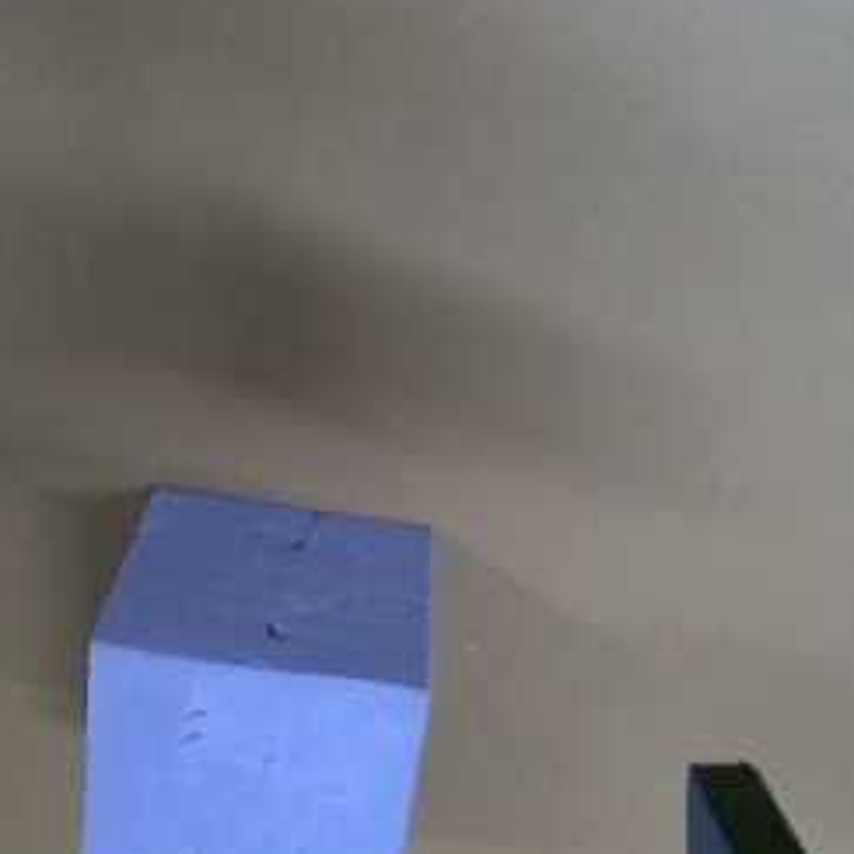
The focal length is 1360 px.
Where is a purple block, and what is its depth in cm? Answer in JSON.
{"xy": [260, 638], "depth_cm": 25.2}
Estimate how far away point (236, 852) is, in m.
0.257
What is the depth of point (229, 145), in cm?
26.9
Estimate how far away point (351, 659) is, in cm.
24.9
